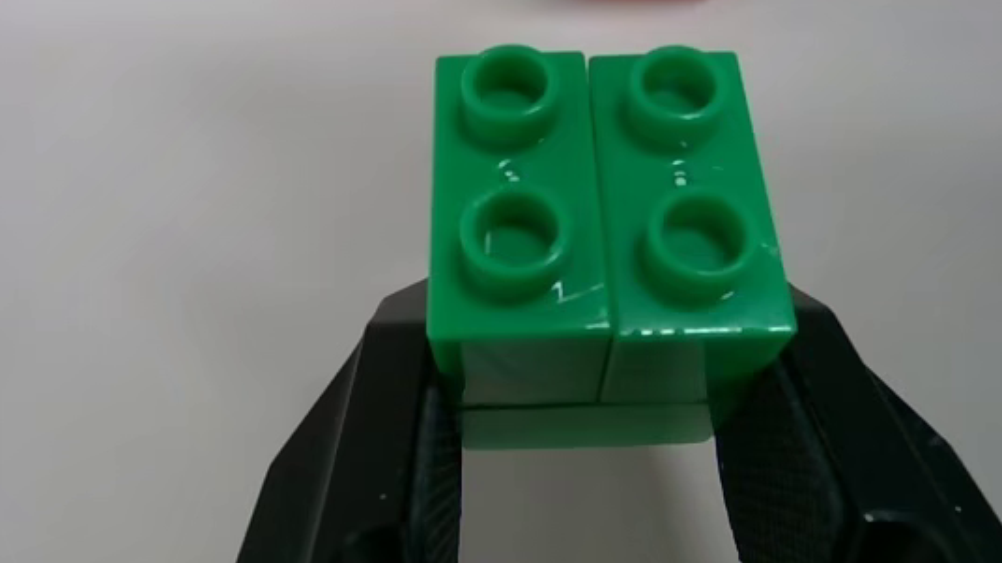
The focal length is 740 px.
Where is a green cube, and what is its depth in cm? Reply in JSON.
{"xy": [520, 303], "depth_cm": 6.8}
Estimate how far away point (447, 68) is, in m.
0.081
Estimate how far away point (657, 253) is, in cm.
6.7
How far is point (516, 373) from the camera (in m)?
0.074
